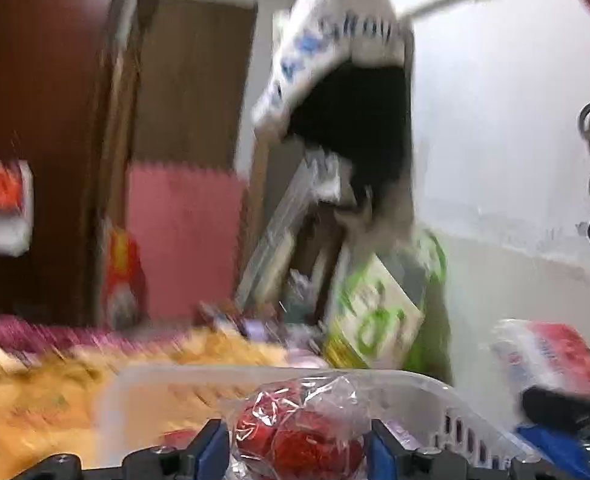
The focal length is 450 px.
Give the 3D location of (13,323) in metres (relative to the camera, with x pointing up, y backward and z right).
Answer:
(-0.194, -1.057, -0.775)

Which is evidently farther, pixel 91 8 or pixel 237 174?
pixel 237 174

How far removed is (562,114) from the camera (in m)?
0.810

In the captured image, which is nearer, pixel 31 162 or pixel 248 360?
pixel 248 360

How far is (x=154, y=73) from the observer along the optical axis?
2579 millimetres

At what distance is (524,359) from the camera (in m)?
0.187

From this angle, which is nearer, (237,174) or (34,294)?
(34,294)

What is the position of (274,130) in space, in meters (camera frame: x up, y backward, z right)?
(0.298, -1.201, -0.054)

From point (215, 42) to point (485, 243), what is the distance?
2291mm

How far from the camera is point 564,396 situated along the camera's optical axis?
16.0cm

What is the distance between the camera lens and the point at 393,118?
134.1cm

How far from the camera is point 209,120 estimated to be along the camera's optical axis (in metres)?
2.747

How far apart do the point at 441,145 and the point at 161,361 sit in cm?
94.7

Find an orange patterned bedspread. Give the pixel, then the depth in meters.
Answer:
(22,388), 0.863 meters

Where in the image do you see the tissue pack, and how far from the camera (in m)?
(555,361), 0.184 m

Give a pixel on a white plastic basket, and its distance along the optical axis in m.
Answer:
(464, 413), 0.338 m

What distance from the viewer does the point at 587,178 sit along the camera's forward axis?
0.743 metres

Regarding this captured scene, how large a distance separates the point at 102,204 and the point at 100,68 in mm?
769

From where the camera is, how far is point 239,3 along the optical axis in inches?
104.89

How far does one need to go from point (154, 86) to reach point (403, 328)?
226.2 centimetres
